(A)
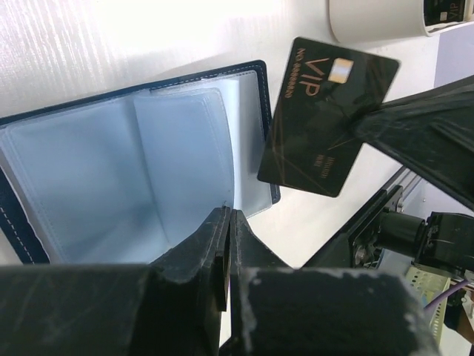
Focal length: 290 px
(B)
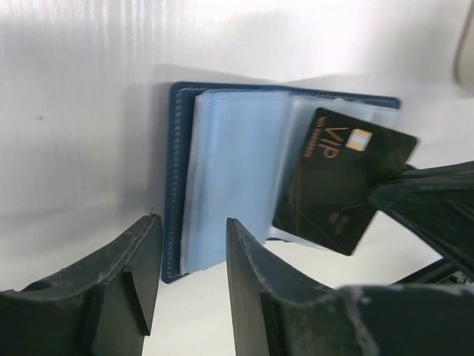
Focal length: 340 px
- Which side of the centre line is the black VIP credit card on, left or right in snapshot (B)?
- Right
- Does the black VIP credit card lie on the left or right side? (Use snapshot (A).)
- Right
